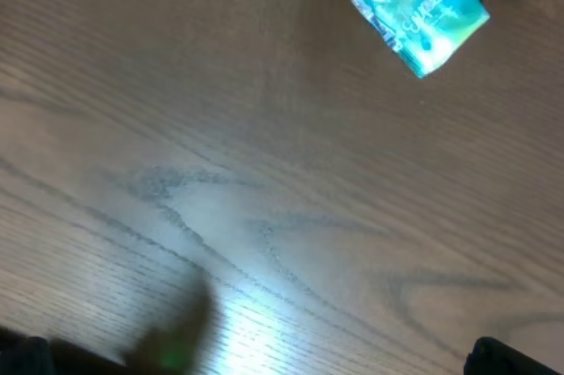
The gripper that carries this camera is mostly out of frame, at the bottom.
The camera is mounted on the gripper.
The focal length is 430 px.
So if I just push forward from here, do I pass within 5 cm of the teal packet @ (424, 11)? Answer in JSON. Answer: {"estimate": false}
